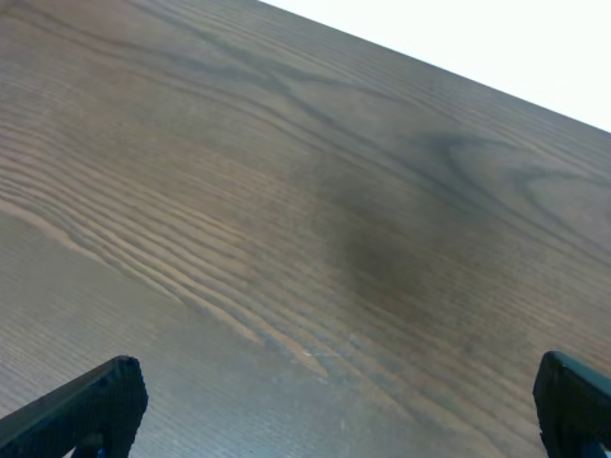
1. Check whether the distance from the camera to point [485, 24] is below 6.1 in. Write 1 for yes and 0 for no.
0
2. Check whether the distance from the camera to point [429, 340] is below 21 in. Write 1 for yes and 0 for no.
1
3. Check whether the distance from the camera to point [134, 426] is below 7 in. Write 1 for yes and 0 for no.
1
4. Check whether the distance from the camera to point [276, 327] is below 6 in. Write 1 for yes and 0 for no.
0
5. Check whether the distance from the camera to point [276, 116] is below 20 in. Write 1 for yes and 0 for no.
1
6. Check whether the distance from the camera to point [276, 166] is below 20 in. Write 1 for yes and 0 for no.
1
